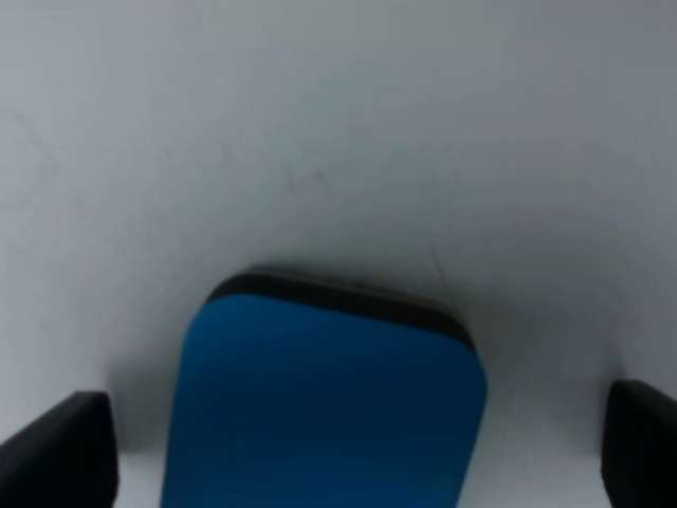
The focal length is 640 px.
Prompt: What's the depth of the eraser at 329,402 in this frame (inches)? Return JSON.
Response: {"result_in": 4.5}

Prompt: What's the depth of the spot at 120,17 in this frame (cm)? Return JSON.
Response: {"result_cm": 11.2}

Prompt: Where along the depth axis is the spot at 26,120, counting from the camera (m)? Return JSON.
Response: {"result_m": 0.116}

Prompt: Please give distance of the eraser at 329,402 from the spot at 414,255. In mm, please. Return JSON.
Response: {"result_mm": 32}

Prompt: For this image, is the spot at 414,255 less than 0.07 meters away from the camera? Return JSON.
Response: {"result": false}

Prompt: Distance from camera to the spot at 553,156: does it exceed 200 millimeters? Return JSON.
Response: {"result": false}

